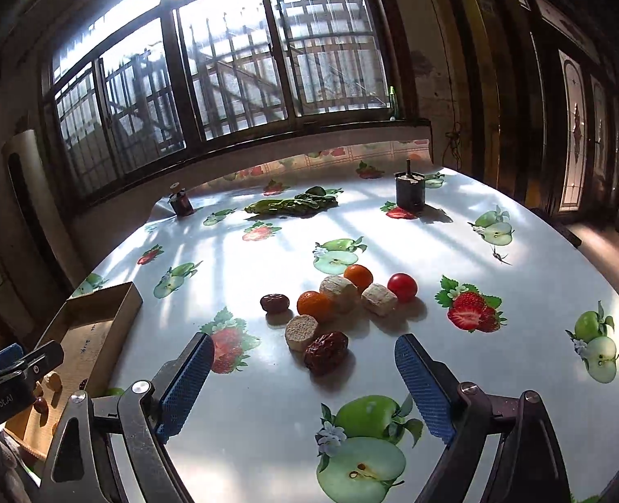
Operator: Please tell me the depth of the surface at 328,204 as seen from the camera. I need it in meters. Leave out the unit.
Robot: 0.519
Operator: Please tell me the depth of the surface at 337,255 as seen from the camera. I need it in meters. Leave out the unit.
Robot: 0.352
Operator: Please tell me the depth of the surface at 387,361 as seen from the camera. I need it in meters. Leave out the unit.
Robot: 0.193
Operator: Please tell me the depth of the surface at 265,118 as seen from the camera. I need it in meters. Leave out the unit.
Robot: 1.321
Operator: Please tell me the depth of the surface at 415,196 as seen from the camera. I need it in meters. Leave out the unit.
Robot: 0.424
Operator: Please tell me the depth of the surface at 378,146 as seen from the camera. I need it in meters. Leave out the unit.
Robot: 0.655
